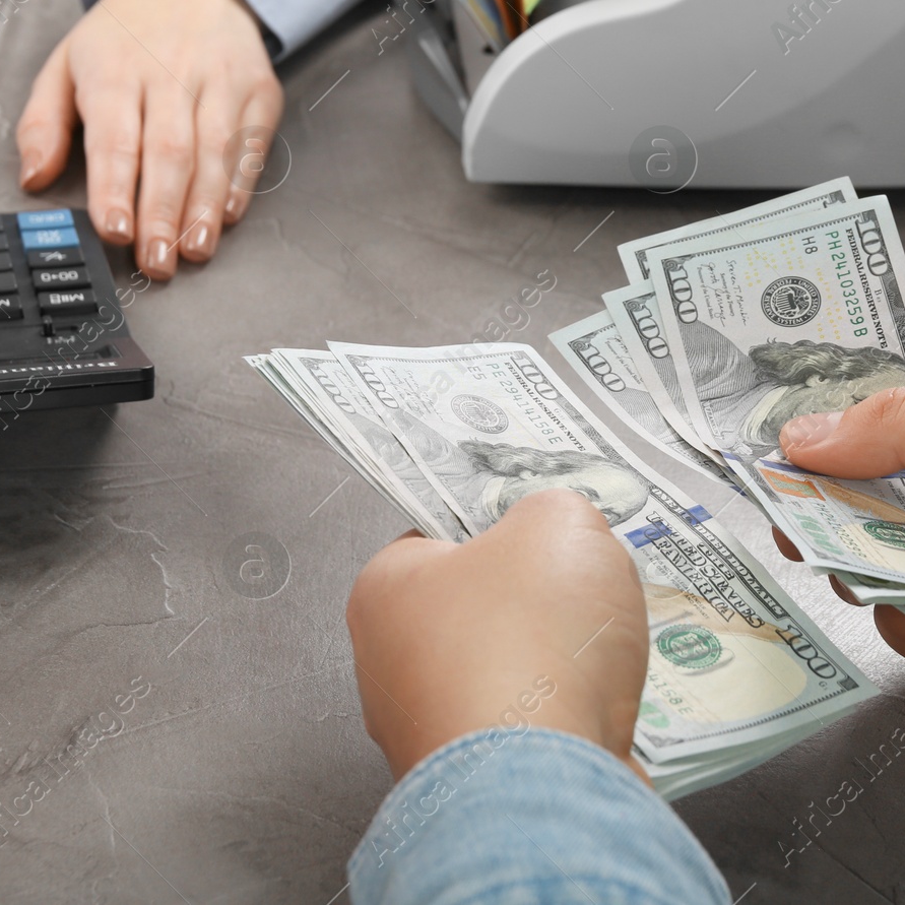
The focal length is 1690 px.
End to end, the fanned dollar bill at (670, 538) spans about 14.0 centimetres.
